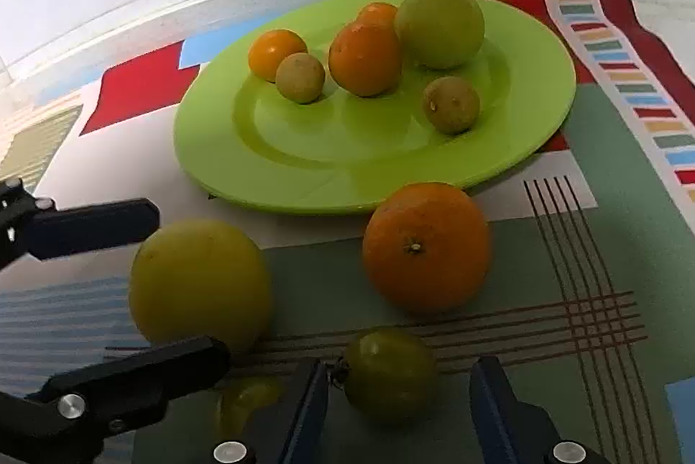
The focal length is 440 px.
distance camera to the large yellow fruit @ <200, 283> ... 4.8 inches.
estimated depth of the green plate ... 7.4 inches.
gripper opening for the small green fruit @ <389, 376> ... 1.1 inches.
